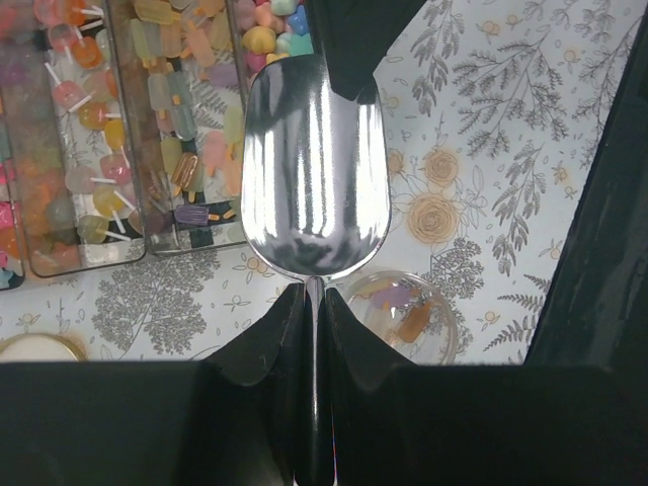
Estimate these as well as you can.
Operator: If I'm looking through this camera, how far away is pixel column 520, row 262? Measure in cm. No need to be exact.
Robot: 32 cm
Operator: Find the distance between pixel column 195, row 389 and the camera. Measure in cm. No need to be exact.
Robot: 3 cm
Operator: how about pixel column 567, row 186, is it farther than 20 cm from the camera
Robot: yes
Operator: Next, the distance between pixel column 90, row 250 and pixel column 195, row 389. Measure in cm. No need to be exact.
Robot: 33 cm
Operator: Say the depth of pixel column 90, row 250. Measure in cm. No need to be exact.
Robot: 31 cm
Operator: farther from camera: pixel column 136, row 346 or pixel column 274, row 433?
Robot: pixel column 136, row 346
